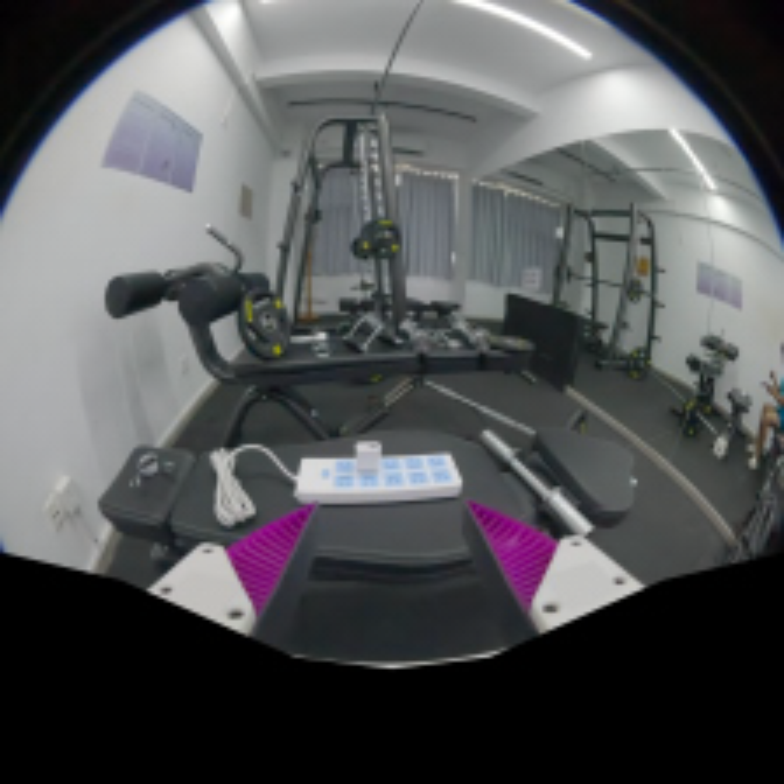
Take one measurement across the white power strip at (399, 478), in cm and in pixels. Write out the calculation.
True size ≈ 29.1 cm
Edges: (298, 482), (459, 476)
Apparent size = √((459 - 298)² + (482 - 476)²) = 161 px
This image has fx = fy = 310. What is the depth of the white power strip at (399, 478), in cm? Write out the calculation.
Distance from the camera = focal length · true size / apparent size = 310 · 29.1 / 161 = 56.0 cm
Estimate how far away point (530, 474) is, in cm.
64.8
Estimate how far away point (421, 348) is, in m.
1.096
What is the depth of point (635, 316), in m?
3.519
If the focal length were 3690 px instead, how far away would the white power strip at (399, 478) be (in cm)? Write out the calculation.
Distance from the camera = focal length · true size / apparent size = 3690 · 29.1 / 161 = 667.0 cm
